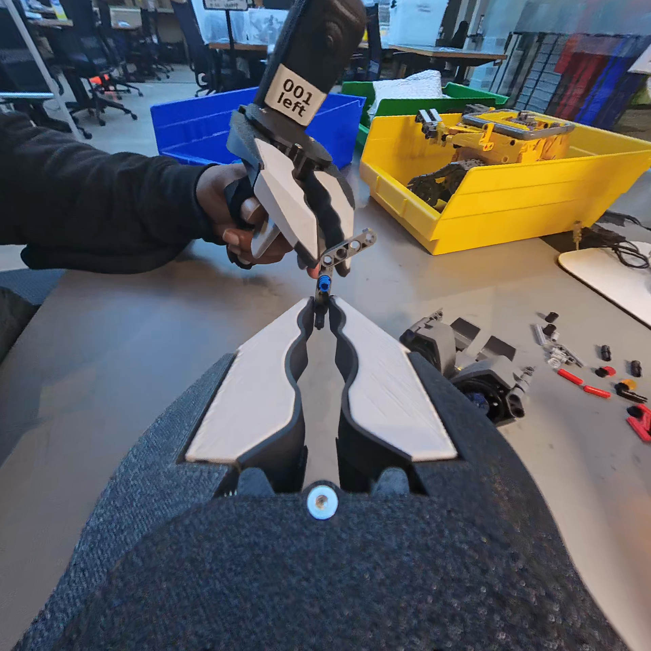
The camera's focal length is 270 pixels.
(1) Please estimate how far the spot at pixel column 548, row 390 lies from the spot at pixel column 336, row 411. Give it in cm. Format: JSON
Solution: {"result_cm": 16.6}
(2) Please estimate how far the spot at pixel column 75, row 85 lies from the yellow model at column 493, row 137. Give it in cm. Format: JSON
Solution: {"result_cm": 472.6}
(3) Please estimate how far the spot at pixel column 594, row 227 lies from the spot at pixel column 138, row 399. Give it in cm. Format: JSON
Solution: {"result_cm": 59.6}
(4) Please estimate how far the spot at pixel column 592, row 640 lies from the spot at pixel column 580, row 413. Give it in cm. Format: JSON
Solution: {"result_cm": 21.8}
(5) How far away from the viewer does the spot at pixel column 592, row 640 sit? Give it in cm. Format: JSON
Solution: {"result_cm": 3.9}
(6) Estimate how far from the lens the yellow model at column 493, row 137 is. Give it in cm. Format: JSON
Solution: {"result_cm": 31.3}
(7) Can you tell if the spot at pixel column 580, row 413 is more than 8 centimetres away from the camera? Format: JSON
Solution: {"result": true}
(8) Need depth of the spot at pixel column 75, row 85 from the camera. Give it in cm. Format: JSON
Solution: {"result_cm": 304.1}
